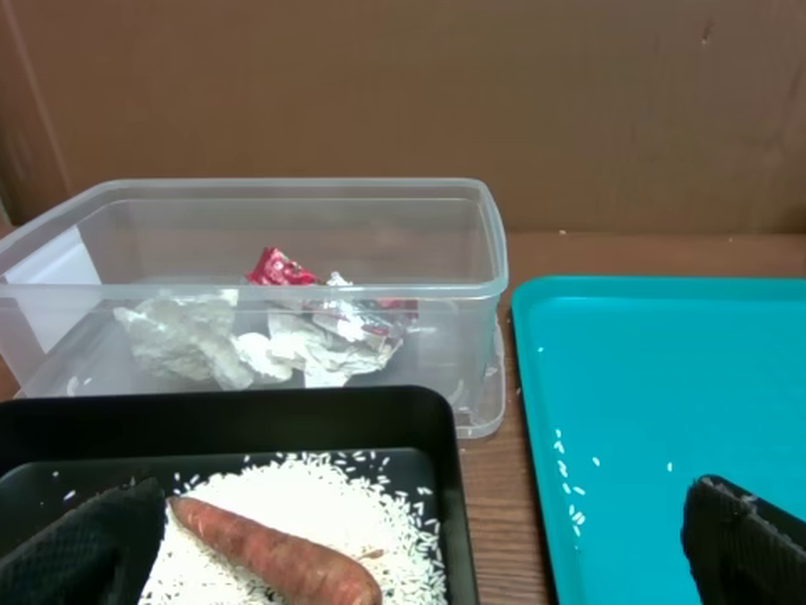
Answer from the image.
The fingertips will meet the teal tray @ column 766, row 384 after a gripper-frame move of 0.232 m right, 0.139 m down and 0.238 m forward.
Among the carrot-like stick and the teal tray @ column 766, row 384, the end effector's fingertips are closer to the carrot-like stick.
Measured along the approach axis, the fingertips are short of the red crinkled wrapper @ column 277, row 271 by 0.304 m.
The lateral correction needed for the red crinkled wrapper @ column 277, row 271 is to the left.
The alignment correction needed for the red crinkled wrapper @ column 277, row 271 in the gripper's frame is 0.110 m left and 0.084 m down.
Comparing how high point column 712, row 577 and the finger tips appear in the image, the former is lower.
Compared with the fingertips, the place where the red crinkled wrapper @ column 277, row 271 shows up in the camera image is higher.
